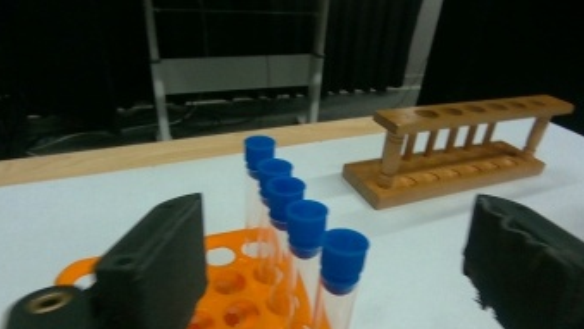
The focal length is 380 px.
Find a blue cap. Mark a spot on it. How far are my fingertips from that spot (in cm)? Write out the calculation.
Where the fingertips would meet: pixel (333, 230), depth ≈ 11.4 cm
Blue cap: pixel (345, 243), depth ≈ 10.8 cm
Forward = object depth - fingertip depth = 10.8 - 11.4 = -0.6 cm
Right of the fingertips ≈ 0.3 cm
Down from the fingertips ≈ 0.4 cm
Straight-line distance = √(forward² + right² + down²) = √((-0.6)² + 0.3² + 0.4²) = 0.8 cm
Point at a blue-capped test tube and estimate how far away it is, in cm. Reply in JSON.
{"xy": [307, 211], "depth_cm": 14.9}
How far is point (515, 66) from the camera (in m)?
1.179
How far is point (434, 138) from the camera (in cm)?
40.9
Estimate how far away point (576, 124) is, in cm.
102.6
